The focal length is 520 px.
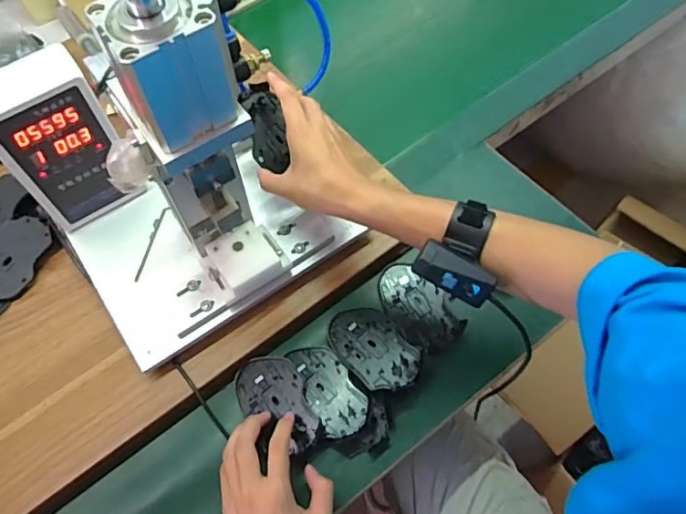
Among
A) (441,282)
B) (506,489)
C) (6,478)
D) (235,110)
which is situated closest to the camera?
(235,110)

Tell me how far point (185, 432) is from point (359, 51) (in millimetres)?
595

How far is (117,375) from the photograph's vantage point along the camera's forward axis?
54.9 centimetres

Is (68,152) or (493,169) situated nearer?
(68,152)

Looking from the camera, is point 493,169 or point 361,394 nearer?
point 361,394

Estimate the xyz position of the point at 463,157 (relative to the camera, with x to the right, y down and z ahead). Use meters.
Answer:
(0.160, -0.133, 0.712)

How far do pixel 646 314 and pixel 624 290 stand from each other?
0.038 m

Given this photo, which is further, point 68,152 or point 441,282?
point 68,152

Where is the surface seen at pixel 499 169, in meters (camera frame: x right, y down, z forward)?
(0.206, -0.116, 0.709)

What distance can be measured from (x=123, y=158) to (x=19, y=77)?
170 millimetres

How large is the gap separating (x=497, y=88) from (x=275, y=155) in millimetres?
351

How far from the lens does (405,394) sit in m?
0.556

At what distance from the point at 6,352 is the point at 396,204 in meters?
0.458

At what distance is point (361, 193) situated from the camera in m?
0.494

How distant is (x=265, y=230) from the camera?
0.580m

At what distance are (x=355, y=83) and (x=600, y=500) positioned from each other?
610 millimetres

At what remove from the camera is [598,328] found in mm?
435

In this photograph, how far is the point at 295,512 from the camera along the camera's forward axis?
464 mm

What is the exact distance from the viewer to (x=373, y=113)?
769mm

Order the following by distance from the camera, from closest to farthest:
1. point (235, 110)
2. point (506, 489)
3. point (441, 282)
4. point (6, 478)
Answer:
point (235, 110), point (441, 282), point (6, 478), point (506, 489)

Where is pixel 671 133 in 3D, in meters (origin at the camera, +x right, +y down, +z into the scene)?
(0.753, -0.283, 1.255)

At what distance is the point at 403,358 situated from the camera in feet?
1.829

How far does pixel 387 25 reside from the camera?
0.833m
